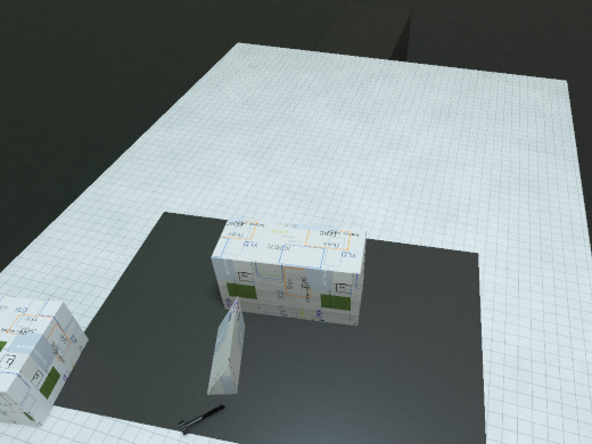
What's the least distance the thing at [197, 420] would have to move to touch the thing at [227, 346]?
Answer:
around 0.011 m
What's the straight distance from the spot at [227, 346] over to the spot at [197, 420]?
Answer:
around 0.065 m
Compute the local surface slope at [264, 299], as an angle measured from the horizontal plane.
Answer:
around 90°
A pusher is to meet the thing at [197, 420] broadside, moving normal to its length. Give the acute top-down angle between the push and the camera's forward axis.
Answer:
around 29°
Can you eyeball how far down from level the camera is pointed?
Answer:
around 43°
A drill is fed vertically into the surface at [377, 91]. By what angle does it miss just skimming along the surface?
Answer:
around 90°
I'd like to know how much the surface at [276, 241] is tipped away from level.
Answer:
around 0°
